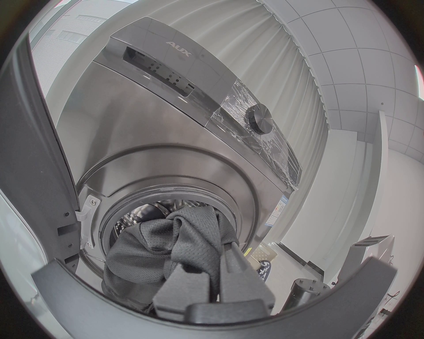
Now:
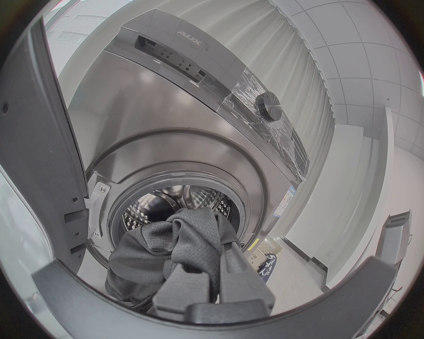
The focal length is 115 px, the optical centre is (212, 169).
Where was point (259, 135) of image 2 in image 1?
[249, 148]
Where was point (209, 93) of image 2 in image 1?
[198, 107]
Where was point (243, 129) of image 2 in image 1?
[232, 144]
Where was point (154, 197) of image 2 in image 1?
[147, 205]
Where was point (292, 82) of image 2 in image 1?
[286, 90]
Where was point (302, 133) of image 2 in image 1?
[296, 139]
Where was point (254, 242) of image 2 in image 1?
[247, 250]
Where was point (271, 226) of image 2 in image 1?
[264, 233]
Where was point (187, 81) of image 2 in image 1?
[175, 96]
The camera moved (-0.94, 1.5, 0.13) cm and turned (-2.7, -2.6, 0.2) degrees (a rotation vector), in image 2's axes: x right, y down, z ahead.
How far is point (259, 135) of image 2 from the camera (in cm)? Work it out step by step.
In image 1: (249, 148)
Lens distortion: small
Corrected for the turn = (249, 148) rotated by (2.7, 2.6, -0.2) degrees = (255, 142)
Parallax in y = 142 − 135 = 7 px, too small to triangulate
Depth ≈ 20.2 cm
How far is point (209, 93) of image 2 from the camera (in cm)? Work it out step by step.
In image 1: (198, 107)
Lens distortion: too large to triangulate
Depth ≈ 14.8 cm
